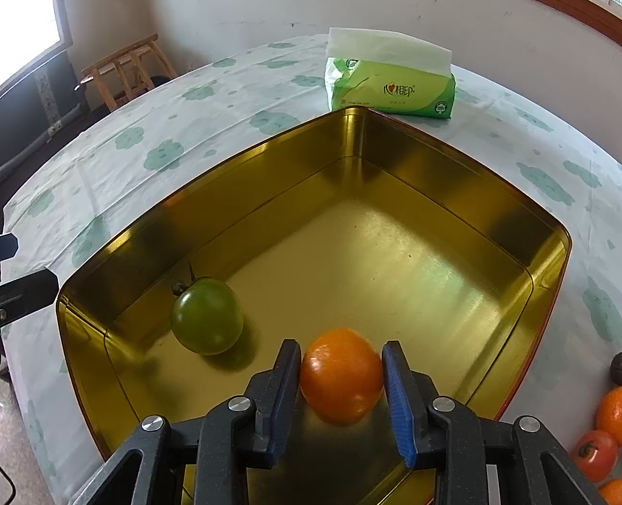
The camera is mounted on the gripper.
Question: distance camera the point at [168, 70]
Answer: Maybe 109.0 cm.

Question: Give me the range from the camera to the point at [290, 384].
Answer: Close to 9.1 cm.

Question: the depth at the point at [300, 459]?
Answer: Around 11.0 cm.

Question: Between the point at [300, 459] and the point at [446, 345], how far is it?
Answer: They're about 9.4 cm apart.

